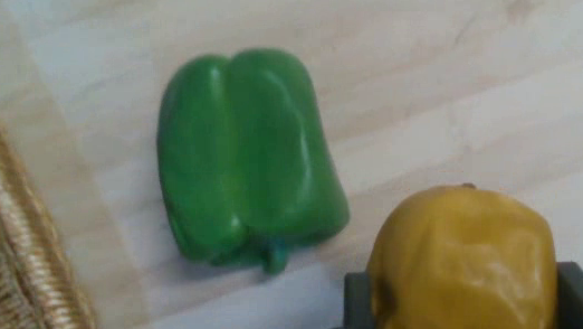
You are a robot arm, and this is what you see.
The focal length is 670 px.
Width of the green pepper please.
6.2 cm
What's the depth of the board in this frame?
29.2 cm
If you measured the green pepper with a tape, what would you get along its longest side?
8.9 cm
